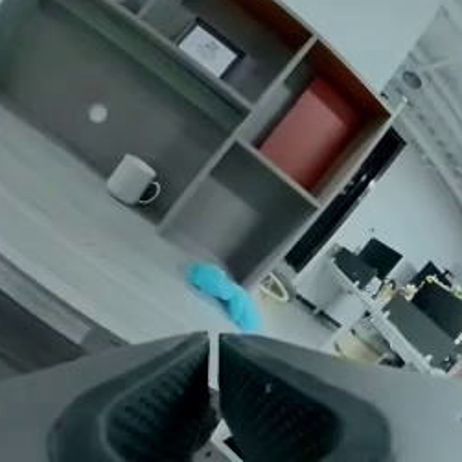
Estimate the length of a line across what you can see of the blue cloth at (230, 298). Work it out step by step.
Physical span ~ 18.2 cm
Endpoints: (193, 264), (261, 326)
Apparent span = sqrt((261 - 193)**2 + (326 - 264)**2) = 92 px
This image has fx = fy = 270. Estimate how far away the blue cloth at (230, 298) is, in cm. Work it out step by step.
Depth = focal length * physical span / apparent span = 270 * 18.2 / 92 = 53.4 cm
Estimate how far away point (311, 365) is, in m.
0.07
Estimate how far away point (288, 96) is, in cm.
66.9
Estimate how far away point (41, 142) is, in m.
0.57
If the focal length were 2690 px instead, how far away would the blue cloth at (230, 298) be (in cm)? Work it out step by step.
Depth = focal length * physical span / apparent span = 2690 * 18.2 / 92 = 532.2 cm
